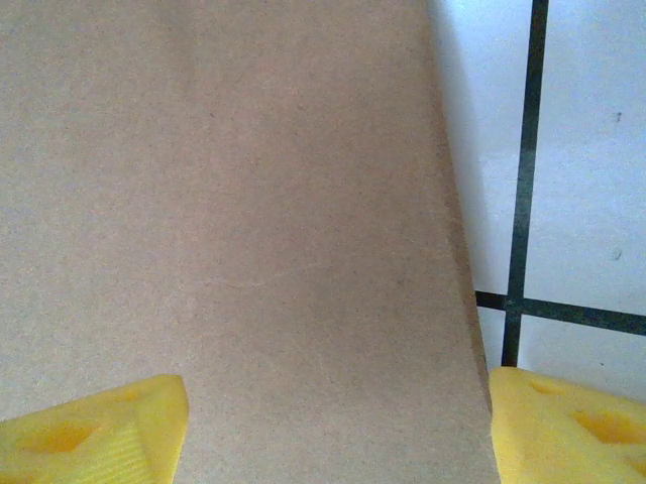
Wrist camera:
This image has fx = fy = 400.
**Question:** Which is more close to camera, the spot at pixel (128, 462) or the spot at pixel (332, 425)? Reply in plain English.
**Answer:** Going with the spot at pixel (128, 462).

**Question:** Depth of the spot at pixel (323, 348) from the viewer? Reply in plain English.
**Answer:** It's roughly 138 millimetres from the lens.

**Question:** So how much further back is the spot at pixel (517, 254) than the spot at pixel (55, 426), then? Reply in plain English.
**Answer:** That's about 28 millimetres.

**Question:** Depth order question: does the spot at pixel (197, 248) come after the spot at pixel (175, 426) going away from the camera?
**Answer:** yes

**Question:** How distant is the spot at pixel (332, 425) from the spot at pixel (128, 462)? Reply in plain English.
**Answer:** About 79 millimetres.

